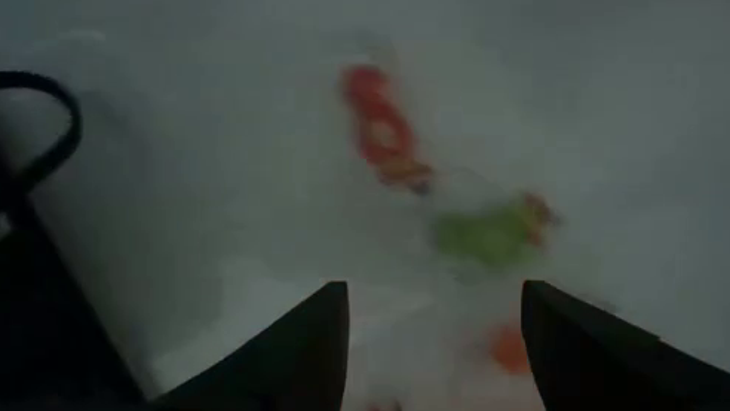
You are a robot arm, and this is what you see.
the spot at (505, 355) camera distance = 21 cm.
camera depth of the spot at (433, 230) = 21 cm.
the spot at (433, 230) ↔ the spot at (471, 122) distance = 5 cm.
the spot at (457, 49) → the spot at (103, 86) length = 15 cm.
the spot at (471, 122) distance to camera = 21 cm.
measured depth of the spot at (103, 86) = 21 cm.
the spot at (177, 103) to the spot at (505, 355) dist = 18 cm.
